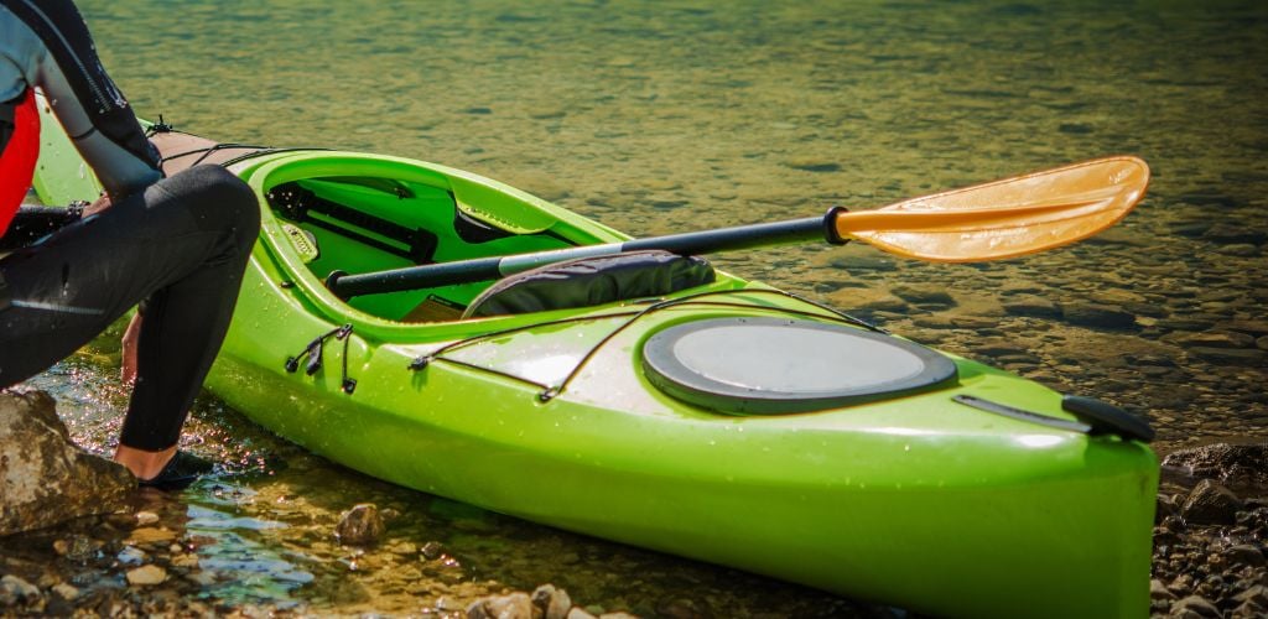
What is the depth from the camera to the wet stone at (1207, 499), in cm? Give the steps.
Edges: (1181, 505), (1240, 505)
Physical size across the line of sight ≈ 12.7 cm
Size in the image = 1240 - 1181 = 59 px
Focal length ≈ 1520 px
Depth = focal length · physical size / size in the image = 1520 · 12.7 / 59 = 327.2 cm
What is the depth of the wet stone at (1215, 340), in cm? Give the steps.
Edges: (1163, 338), (1257, 338)
Physical size across the line of sight ≈ 28.0 cm
Size in the image = 1257 - 1163 = 94 px
Depth = focal length · physical size / size in the image = 1520 · 28.0 / 94 = 452.8 cm
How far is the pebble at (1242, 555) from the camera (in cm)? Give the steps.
Edges: (1223, 552), (1267, 560)
Physical size across the line of sight ≈ 9.1 cm
Size in the image = √((1267 - 1223)² + (560 - 552)²) = 45 px
Depth = focal length · physical size / size in the image = 1520 · 9.1 / 45 = 307.4 cm
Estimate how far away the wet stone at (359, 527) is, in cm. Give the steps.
Edges: (334, 528), (384, 528)
Physical size across the line of sight ≈ 10.4 cm
Size in the image = 384 - 334 = 50 px
Depth = focal length · physical size / size in the image = 1520 · 10.4 / 50 = 316.2 cm
